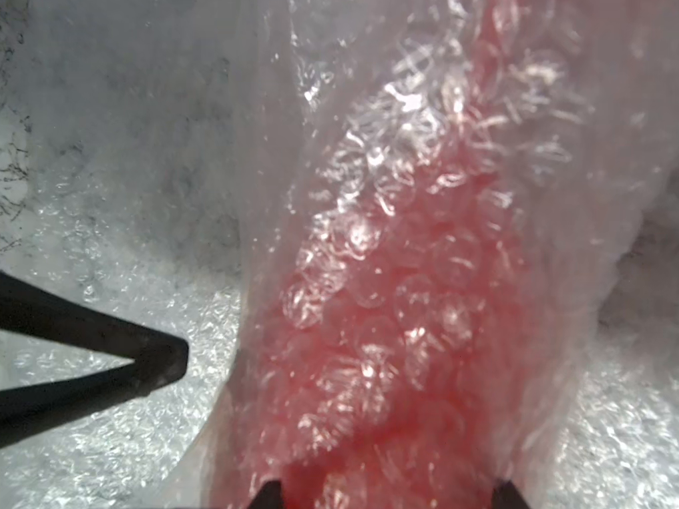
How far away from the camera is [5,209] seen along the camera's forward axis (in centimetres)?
25.3

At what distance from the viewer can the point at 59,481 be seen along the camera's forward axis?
252 mm

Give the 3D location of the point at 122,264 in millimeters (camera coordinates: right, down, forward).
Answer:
(-99, 5, 223)

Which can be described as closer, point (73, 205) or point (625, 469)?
point (625, 469)

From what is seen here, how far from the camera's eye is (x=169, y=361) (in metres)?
0.16

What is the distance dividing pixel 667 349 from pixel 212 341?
0.18m

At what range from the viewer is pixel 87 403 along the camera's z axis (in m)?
0.15

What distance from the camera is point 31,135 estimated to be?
0.24 metres

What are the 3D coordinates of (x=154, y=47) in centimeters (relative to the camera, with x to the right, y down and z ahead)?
(-7.8, -8.3, 20.6)

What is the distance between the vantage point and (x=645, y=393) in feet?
0.45

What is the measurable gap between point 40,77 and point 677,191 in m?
0.28

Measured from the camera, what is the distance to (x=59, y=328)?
141mm

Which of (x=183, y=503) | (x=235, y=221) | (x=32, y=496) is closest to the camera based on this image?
(x=235, y=221)

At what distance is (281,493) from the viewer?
0.301 feet

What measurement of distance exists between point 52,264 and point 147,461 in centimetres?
10.3

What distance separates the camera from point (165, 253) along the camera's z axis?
0.21 meters

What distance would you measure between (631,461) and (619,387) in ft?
0.08

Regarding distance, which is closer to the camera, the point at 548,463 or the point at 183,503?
the point at 548,463

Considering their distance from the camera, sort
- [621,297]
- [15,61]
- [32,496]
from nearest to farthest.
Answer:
[621,297] → [15,61] → [32,496]

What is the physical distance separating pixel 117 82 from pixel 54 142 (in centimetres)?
4.8

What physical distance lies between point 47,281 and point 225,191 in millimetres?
115

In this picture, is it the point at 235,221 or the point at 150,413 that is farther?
the point at 150,413

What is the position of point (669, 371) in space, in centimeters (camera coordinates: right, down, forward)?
(10.7, 3.5, 13.2)
